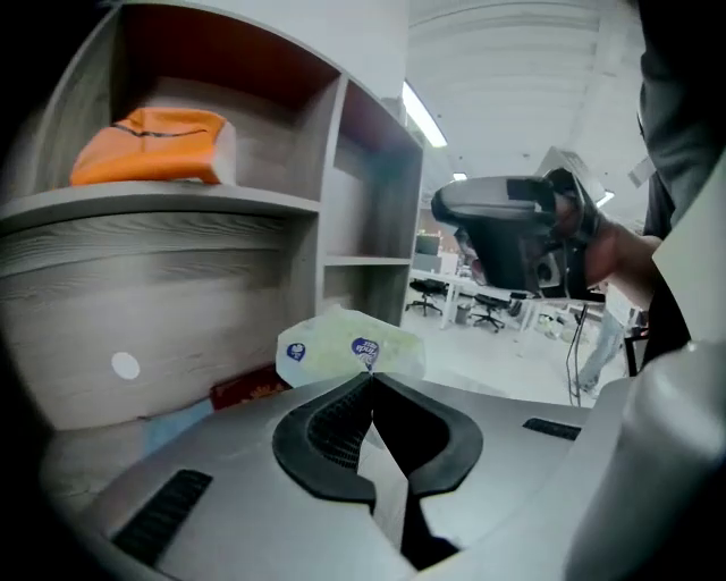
Is the spot at pixel (467,320) or is the spot @ (250,390) the farther one from the camera?
the spot at pixel (467,320)
What's the distance from my viewpoint to the spot at pixel (438,289) in metres?
2.916 metres
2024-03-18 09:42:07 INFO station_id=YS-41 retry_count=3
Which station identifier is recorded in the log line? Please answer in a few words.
YS-41
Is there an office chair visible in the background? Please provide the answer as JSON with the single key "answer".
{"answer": "yes"}
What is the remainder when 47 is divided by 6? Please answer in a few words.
The remainder is 5
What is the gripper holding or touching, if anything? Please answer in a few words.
A pale green plastic package
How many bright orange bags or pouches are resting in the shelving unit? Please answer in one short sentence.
There is one bright orange pouch in the shelving unit.
